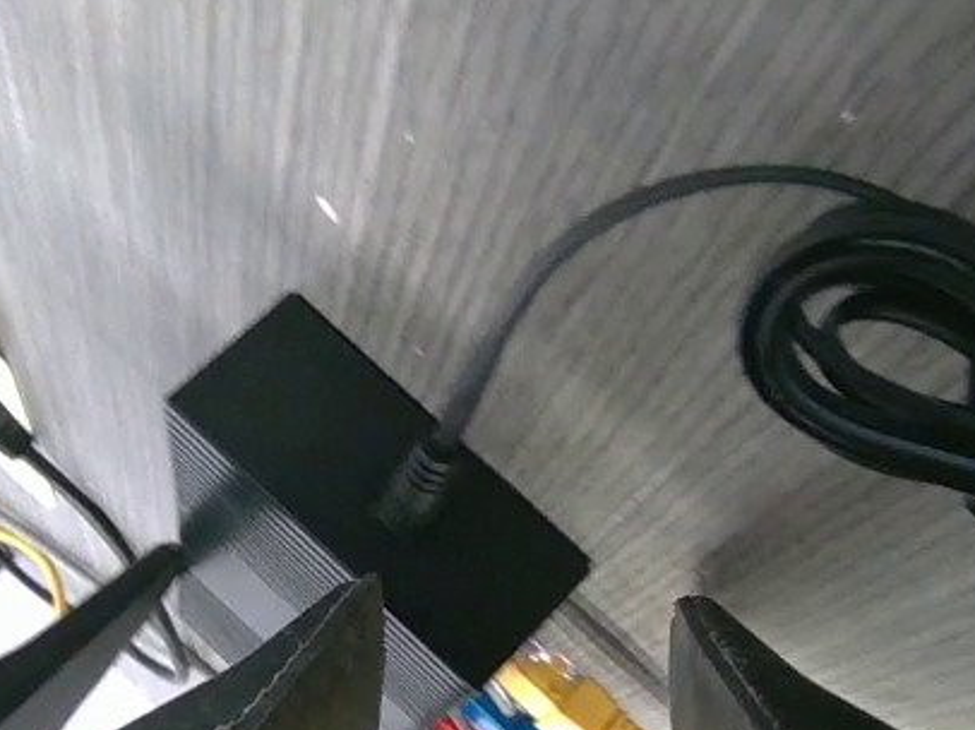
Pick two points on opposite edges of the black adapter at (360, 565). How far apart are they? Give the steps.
Real size: about 6.3 cm
Edges: (172, 396), (486, 679)
Apparent size = sqrt((486 - 172)^2 + (679 - 396)^2) = 423 px
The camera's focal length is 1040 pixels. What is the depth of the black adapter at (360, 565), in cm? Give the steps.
Depth = focal length * real size / apparent size = 1040 * 6.3 / 423 = 15.5 cm
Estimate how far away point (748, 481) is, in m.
0.125
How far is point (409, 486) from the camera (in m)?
0.151
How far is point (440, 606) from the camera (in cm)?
15.6
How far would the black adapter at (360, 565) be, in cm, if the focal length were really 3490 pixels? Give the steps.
Depth = focal length * real size / apparent size = 3490 * 6.3 / 423 = 52.0 cm
